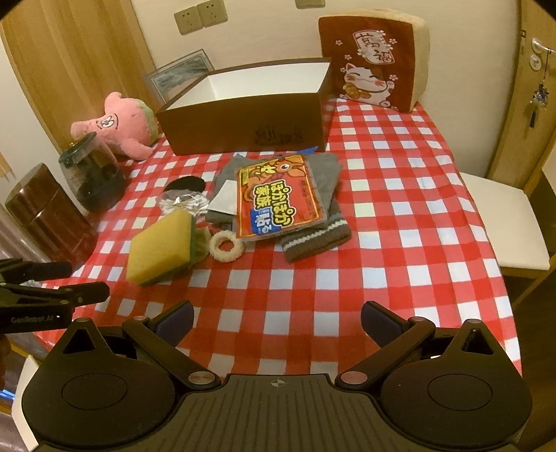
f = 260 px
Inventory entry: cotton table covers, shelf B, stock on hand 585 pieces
Distance of the open brown box at (x=243, y=122) from the lens? Tell me briefly.
Roughly 43.0cm.

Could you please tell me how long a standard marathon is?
About 42.2 kilometres.

The spot at (x=162, y=247) or the spot at (x=239, y=170): which one is nearer the camera? Answer in a sentence.
The spot at (x=162, y=247) is closer to the camera.

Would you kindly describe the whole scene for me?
A table with a checked covering holds an open box, a pink plush toy, two dark ribbed cylinders and a small pile of assorted items. A chair with a cat picture on its back stands behind the table, and a wooden door is at the right. Black gripper parts are visible along the bottom and left edges.

Give the depth of the spot at (x=92, y=174) relative to the camera. Answer in a sentence.
It's about 41.4cm away.

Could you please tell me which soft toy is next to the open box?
A pink plush toy.

Compared with the red cat cushion at (x=372, y=63), is the spot at (x=275, y=198) farther from the camera? Return a boolean.
false

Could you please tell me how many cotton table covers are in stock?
There are 585 pieces of cotton table covers in stock.

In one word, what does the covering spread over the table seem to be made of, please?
Fabric

